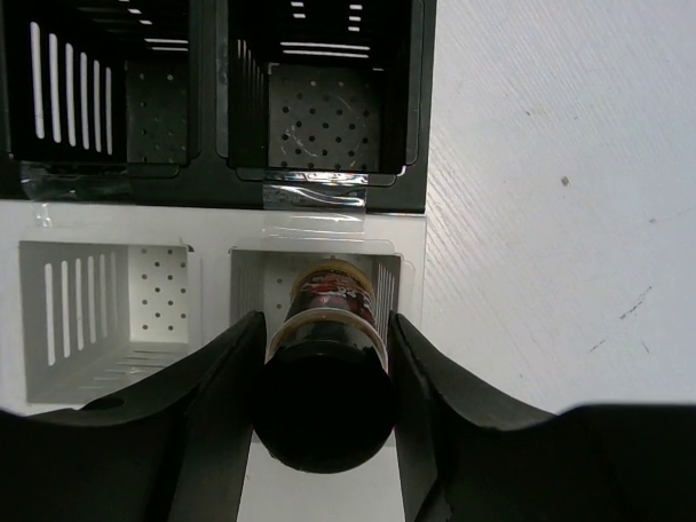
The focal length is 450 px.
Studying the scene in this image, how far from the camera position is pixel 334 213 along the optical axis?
196 millimetres

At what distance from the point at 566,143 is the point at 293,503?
34.1 cm

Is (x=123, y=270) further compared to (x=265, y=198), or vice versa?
(x=123, y=270)

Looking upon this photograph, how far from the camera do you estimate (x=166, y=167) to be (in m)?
0.190

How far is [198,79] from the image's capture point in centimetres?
18.7

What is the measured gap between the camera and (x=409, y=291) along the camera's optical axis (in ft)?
0.655

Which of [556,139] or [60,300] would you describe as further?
[556,139]

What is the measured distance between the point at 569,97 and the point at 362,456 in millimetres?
303

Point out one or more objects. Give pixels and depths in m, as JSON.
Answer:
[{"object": "red label", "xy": [330, 302], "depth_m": 0.146}, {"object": "black-and-white rack", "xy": [323, 198], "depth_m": 0.195}]

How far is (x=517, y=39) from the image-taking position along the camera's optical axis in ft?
1.030

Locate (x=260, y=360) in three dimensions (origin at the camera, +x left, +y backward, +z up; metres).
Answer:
(0.027, -0.136, -0.030)

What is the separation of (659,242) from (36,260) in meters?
0.398

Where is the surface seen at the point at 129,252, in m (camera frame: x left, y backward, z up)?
(0.146, -0.298, 0.006)

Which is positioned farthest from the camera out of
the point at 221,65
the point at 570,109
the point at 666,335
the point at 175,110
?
the point at 666,335

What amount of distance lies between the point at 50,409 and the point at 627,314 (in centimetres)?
37.6

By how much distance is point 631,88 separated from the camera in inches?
12.59

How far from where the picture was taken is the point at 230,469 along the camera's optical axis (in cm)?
10.3

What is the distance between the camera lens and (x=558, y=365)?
13.40 inches
